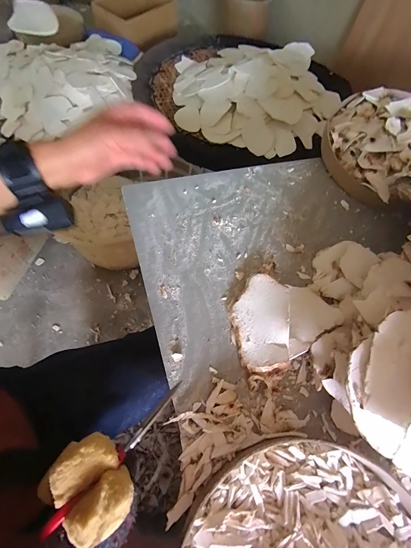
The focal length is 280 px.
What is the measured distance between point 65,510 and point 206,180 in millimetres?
524

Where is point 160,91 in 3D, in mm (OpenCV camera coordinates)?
(-182, -738, 1125)

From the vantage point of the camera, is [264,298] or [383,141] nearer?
[264,298]

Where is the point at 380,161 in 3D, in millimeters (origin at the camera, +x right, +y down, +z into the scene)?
(344, -222, 550)

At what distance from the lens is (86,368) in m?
0.474

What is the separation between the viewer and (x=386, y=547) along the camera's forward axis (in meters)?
0.309

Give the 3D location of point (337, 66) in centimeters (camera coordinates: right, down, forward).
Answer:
(66.0, -103.4, 140.0)

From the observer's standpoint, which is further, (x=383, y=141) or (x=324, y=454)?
(x=383, y=141)

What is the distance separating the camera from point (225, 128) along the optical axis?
1007 mm

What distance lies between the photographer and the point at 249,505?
30.5 centimetres

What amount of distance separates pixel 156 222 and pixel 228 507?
423 mm

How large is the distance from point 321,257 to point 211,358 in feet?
0.882

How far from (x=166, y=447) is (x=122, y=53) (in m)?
1.577

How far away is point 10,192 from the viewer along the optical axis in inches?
11.53

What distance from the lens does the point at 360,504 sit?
1.061 feet

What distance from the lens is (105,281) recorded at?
1.058 m

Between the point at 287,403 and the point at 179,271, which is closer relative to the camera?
the point at 287,403

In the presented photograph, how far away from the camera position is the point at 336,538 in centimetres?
30.2

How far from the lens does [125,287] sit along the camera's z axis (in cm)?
104.2

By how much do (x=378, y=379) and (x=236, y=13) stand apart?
210.7 cm

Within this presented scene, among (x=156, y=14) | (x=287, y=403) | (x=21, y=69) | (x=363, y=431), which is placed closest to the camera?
(x=363, y=431)

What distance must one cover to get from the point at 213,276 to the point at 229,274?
2.9cm

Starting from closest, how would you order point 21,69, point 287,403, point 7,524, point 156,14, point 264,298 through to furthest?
1. point 7,524
2. point 287,403
3. point 264,298
4. point 21,69
5. point 156,14
